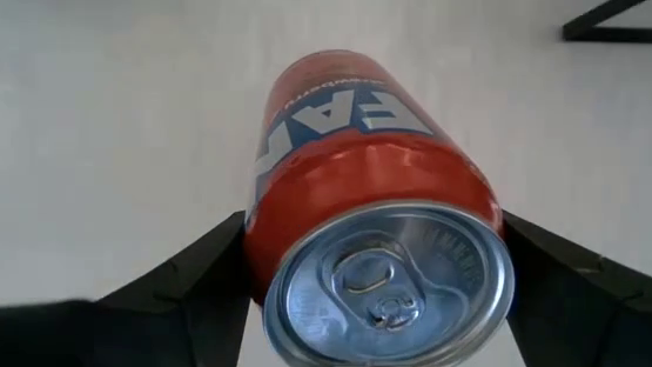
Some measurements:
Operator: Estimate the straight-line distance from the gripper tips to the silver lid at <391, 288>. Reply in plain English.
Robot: From the fingertips, the distance to the silver lid at <391, 288> comes to 3.3 cm.
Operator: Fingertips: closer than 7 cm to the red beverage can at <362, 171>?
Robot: Yes
